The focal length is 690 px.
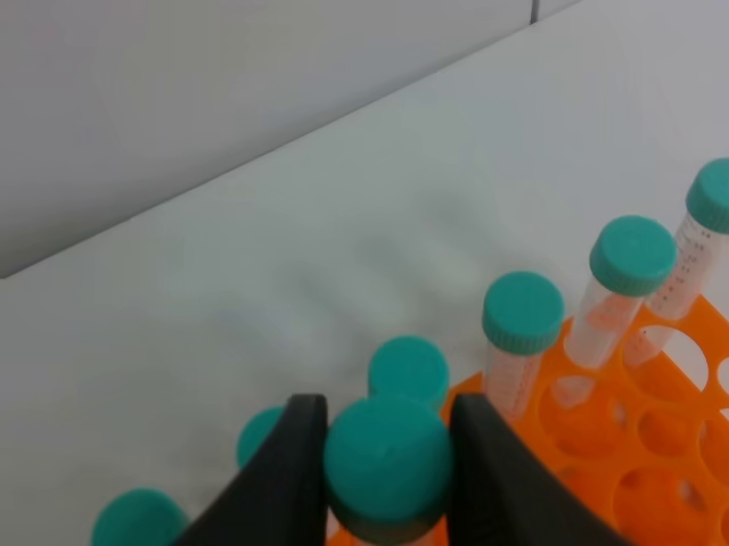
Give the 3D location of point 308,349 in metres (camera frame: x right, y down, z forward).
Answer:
(-0.028, 0.033, 0.311)

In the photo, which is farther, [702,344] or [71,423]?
[71,423]

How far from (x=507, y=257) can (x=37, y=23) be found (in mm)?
224

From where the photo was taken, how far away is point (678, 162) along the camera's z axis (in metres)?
0.356

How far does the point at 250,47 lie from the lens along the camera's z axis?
1.092 ft

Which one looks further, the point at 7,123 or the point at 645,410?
the point at 7,123

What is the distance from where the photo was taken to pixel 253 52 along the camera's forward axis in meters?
0.336

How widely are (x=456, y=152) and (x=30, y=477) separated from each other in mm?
251

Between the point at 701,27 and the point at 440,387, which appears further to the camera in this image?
the point at 701,27

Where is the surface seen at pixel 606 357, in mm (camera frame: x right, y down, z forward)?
(78, 27, 230)

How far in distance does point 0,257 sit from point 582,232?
290mm

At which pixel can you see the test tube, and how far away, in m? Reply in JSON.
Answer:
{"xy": [387, 464], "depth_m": 0.103}

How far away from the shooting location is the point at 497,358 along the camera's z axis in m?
0.192

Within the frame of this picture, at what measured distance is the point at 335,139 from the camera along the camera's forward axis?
37.8cm

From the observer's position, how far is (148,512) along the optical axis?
15.4cm

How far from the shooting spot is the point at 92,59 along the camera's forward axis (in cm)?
29.7

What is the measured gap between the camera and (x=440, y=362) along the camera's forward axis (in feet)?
0.558

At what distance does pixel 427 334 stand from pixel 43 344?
0.176 m
